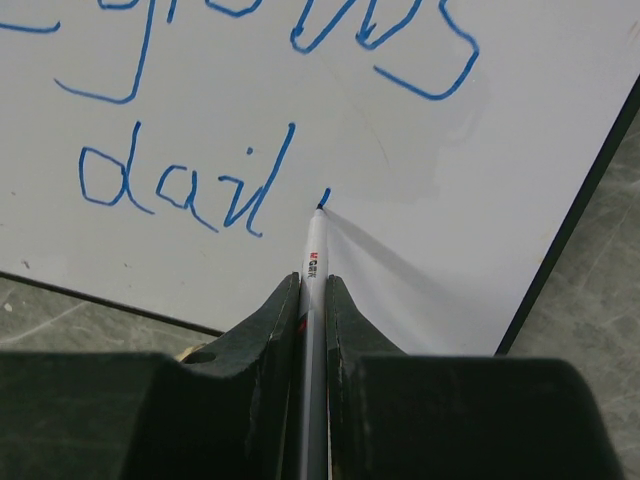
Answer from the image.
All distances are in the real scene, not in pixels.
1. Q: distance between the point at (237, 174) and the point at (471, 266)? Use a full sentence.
In the real scene, the point at (237, 174) and the point at (471, 266) are separated by 0.121 m, point to point.
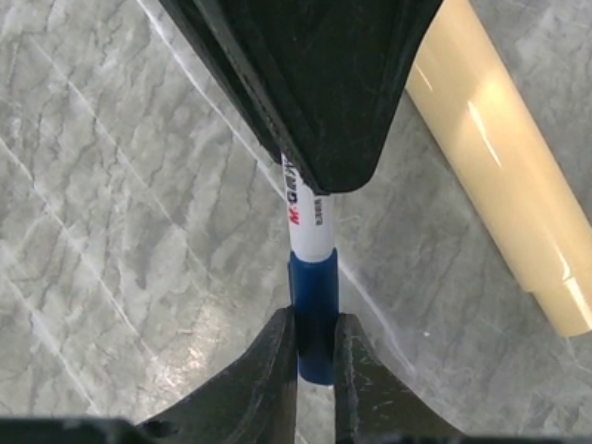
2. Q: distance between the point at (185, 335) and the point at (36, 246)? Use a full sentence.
In the real scene, the point at (185, 335) and the point at (36, 246) are separated by 0.067 m, point to point.
